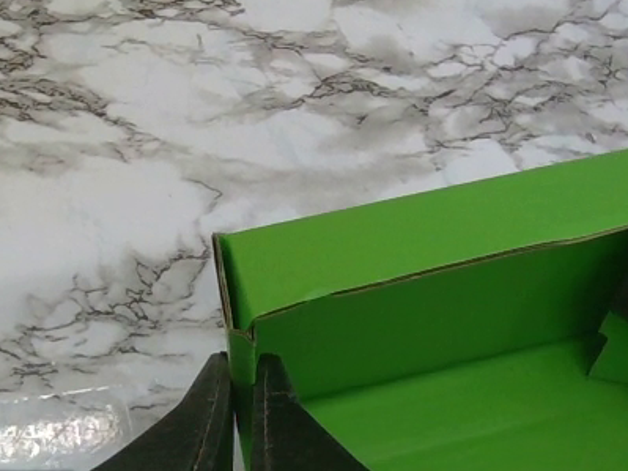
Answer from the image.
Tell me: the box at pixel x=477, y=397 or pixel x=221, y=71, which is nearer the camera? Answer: The box at pixel x=477, y=397 is in front.
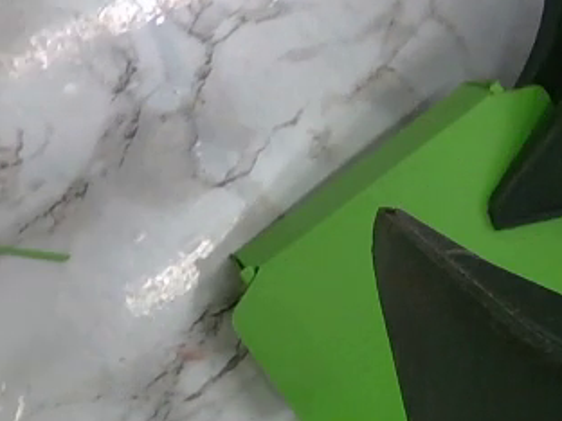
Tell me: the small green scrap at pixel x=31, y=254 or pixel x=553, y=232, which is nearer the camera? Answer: The small green scrap at pixel x=31, y=254 is in front.
